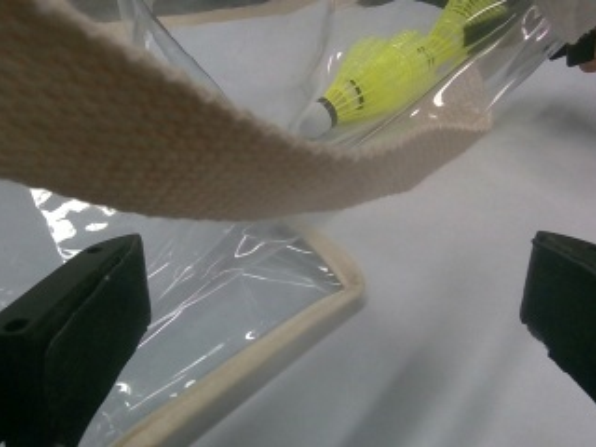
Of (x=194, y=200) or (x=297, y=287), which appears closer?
(x=194, y=200)

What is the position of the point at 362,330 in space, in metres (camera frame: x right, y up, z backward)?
(0.028, -0.047, -0.178)

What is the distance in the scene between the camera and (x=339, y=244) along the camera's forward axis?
0.216m

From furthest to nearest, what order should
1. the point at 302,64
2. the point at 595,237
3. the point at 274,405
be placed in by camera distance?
1. the point at 302,64
2. the point at 595,237
3. the point at 274,405

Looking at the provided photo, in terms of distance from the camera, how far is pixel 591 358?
74 mm

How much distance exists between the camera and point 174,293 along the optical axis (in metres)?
0.178

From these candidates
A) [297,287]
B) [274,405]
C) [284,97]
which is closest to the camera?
[274,405]

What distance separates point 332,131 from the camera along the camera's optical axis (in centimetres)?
29.3

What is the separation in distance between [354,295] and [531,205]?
0.493ft

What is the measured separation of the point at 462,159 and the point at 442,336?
155 millimetres

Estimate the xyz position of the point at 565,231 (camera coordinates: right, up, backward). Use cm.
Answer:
(16.0, -0.5, -24.2)

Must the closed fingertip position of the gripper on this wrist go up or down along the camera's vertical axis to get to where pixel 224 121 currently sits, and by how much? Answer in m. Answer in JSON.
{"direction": "up", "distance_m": 0.019}

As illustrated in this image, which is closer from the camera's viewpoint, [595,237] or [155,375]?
[155,375]

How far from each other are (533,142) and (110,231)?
31.2 centimetres

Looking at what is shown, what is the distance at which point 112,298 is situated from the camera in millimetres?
76

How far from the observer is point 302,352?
166 millimetres

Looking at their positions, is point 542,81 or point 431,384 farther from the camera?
point 542,81

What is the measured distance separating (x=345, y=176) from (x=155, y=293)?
0.140m

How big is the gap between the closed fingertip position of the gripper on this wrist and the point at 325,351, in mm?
71

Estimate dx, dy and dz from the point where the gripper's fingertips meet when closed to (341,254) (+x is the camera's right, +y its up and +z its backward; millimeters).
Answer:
(14, -8, -96)

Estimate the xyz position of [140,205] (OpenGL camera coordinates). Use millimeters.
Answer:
(-21, 2, -55)

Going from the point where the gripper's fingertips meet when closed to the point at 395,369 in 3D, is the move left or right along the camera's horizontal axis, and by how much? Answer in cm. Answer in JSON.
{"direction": "right", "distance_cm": 3.1}

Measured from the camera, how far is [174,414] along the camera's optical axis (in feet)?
0.435

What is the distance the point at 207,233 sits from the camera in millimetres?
204

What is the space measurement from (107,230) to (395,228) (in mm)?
154

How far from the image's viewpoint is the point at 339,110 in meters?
0.285

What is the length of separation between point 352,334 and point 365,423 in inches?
1.46
